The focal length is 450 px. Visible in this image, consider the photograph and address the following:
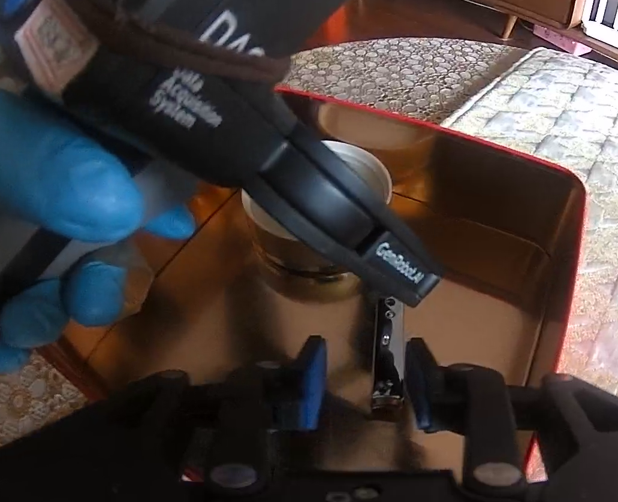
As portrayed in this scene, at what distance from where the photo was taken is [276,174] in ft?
0.305

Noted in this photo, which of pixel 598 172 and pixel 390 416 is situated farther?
pixel 598 172

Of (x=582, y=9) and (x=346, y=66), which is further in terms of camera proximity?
(x=582, y=9)

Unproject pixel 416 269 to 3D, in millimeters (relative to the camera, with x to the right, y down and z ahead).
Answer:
(31, 5, 126)

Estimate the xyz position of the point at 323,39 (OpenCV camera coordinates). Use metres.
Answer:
(0.040, -0.814, 1.596)

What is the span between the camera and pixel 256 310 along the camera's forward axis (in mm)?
215

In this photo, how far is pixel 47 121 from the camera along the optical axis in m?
0.069

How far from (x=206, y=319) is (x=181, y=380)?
0.410 ft

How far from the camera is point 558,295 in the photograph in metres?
0.157

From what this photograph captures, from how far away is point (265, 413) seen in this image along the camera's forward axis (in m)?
0.076

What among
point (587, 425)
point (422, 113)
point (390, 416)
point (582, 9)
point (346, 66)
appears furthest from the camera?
point (582, 9)

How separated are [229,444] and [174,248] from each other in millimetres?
188

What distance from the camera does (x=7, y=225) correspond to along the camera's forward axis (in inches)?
3.39

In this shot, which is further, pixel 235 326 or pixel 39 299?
pixel 235 326

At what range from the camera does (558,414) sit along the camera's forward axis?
0.230ft

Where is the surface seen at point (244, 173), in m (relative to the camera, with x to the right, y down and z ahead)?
(-0.013, -0.015, 0.088)

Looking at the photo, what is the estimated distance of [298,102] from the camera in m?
0.237

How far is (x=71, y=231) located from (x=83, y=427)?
0.035 metres

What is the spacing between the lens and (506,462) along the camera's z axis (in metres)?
0.056

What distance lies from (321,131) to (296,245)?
78mm

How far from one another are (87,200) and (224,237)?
176 millimetres

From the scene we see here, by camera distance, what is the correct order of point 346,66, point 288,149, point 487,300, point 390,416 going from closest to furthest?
point 288,149, point 390,416, point 487,300, point 346,66

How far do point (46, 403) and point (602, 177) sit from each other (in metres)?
0.372
